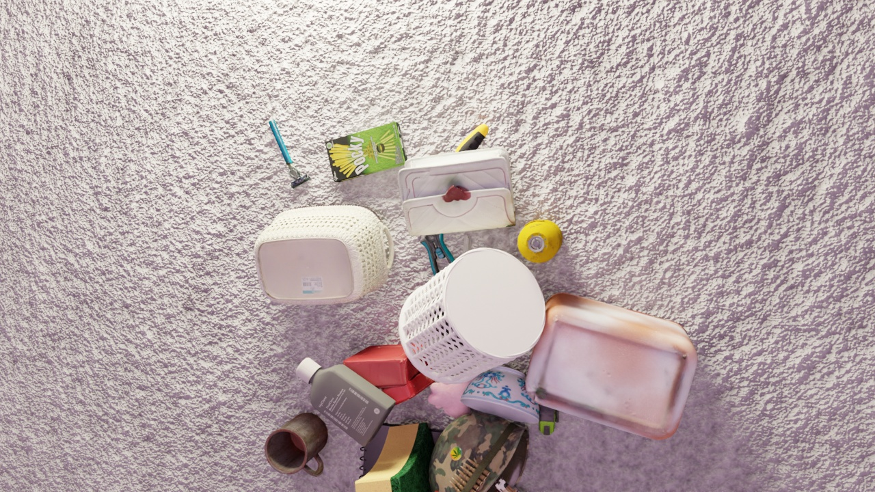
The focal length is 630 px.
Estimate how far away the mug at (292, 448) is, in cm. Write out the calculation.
Edges: (311, 413), (311, 475)
Physical span ≈ 12.4 cm
Span in pixels = 475 - 413 = 62 px
Depth = focal length × physical span / span in pixels = 630 × 12.4 / 62 = 126.0 cm
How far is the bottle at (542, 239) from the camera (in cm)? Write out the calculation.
Edges: (517, 241), (562, 241)
Physical span ≈ 7.8 cm
Span in pixels = 562 - 517 = 45 px
Depth = focal length × physical span / span in pixels = 630 × 7.8 / 45 = 109.2 cm
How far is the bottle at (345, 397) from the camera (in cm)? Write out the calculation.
Edges: (299, 364), (381, 425)
Physical span ≈ 17.6 cm
Span in pixels = √((381 - 299)² + (425 - 364)²) = 102 px
Depth = focal length × physical span / span in pixels = 630 × 17.6 / 102 = 108.7 cm
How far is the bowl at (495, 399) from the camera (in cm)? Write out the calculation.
Edges: (460, 397), (539, 420)
Physical span ≈ 14.7 cm
Span in pixels = √((539 - 460)² + (420 - 397)²) = 82 px
Depth = focal length × physical span / span in pixels = 630 × 14.7 / 82 = 112.9 cm
